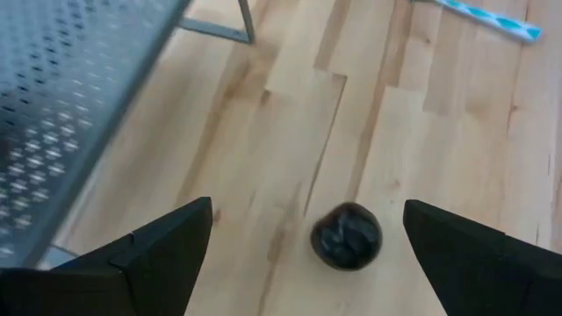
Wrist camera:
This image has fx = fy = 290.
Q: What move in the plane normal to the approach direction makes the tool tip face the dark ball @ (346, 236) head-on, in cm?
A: Right 3.8 cm; down 7.3 cm
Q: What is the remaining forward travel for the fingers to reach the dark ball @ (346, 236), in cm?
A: ~8.7 cm
